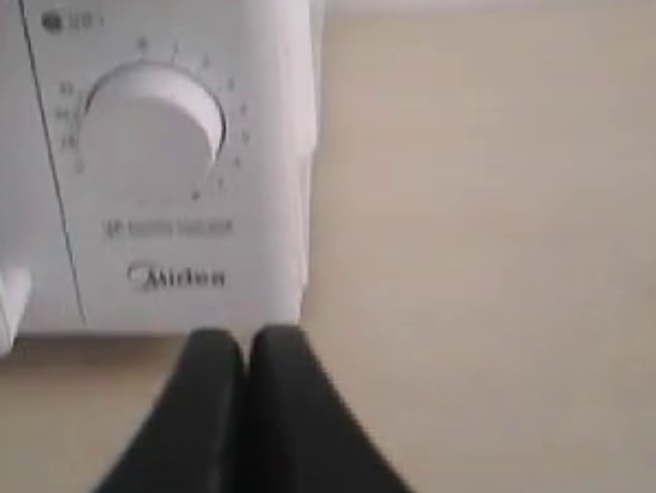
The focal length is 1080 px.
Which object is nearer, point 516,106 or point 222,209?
point 222,209

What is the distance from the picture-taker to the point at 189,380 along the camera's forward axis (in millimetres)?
104

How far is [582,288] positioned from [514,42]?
0.228m

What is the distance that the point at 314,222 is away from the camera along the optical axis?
48.9 cm

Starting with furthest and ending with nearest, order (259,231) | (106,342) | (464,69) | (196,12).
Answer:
(464,69), (106,342), (259,231), (196,12)

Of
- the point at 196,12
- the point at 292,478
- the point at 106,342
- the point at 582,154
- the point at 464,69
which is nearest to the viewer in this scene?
the point at 292,478

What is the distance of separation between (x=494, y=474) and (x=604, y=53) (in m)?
0.319

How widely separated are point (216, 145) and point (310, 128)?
0.099 m

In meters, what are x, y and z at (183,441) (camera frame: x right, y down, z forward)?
(-0.012, 0.016, 0.092)

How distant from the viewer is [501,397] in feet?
1.293

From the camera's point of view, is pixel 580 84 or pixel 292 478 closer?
pixel 292 478

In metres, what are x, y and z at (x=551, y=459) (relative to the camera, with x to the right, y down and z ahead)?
(0.072, 0.068, 0.371)

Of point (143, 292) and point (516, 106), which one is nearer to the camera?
point (143, 292)

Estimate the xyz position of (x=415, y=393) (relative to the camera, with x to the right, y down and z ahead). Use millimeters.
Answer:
(31, 52, 398)

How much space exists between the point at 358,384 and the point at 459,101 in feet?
0.723

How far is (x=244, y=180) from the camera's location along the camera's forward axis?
35.9 cm

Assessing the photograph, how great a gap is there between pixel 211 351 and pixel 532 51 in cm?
53.6

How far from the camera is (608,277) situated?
1.462 feet

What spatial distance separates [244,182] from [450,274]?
0.126 meters

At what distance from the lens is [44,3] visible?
32.1 centimetres

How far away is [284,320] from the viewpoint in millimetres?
407

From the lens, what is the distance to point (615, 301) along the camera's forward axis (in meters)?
0.434

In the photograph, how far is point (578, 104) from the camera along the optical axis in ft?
1.851
